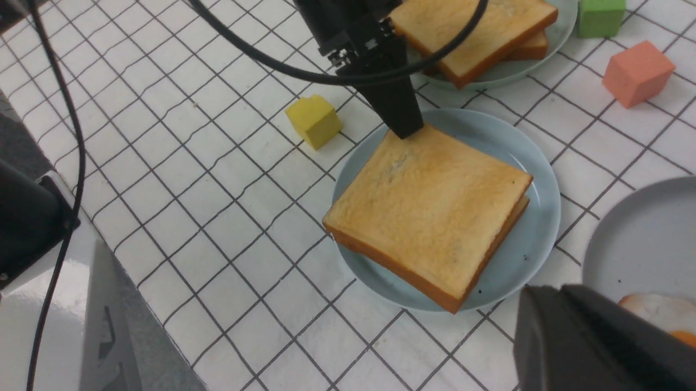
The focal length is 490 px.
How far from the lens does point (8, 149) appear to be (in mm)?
1482

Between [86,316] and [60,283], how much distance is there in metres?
0.044

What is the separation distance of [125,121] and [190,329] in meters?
0.261

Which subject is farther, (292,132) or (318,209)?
(292,132)

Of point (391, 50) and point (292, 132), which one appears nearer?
point (391, 50)

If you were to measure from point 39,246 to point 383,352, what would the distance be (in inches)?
13.99

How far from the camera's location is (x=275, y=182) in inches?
18.63

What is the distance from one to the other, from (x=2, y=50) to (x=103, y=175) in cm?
29.8

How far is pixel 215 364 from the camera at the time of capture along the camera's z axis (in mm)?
403

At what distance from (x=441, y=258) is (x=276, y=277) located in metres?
0.146

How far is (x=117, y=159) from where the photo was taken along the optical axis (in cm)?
52.3

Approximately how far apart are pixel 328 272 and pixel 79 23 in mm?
499

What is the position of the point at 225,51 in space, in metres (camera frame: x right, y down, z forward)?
(-0.152, -0.176, 0.567)

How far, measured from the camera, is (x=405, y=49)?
0.368m

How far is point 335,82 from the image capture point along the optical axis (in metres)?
0.350

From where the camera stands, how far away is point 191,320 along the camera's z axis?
0.425 m

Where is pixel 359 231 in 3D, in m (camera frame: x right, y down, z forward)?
(0.001, 0.021, 0.394)

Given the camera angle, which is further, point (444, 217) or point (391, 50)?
point (444, 217)

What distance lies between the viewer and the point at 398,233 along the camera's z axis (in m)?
0.389

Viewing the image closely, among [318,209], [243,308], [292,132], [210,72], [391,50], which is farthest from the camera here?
[210,72]

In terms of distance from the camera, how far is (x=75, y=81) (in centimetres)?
59.3

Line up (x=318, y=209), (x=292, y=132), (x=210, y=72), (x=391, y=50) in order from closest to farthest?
1. (x=391, y=50)
2. (x=318, y=209)
3. (x=292, y=132)
4. (x=210, y=72)

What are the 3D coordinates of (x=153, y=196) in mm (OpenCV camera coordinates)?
(-204, -8, 493)
